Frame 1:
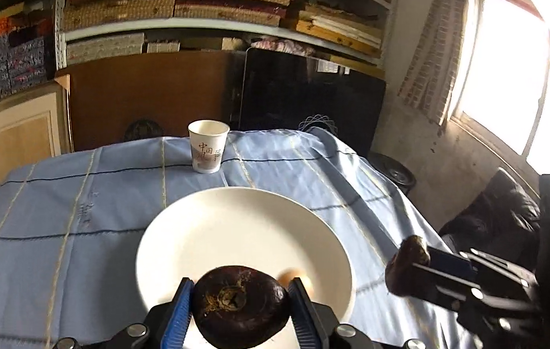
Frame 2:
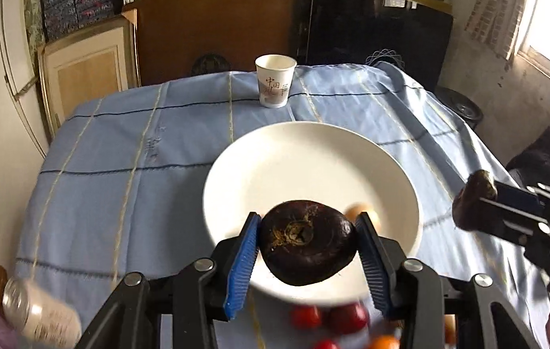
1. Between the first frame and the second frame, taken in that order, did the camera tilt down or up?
Down.
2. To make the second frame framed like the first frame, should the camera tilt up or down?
Up.
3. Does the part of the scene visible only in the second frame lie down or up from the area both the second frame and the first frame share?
Down.
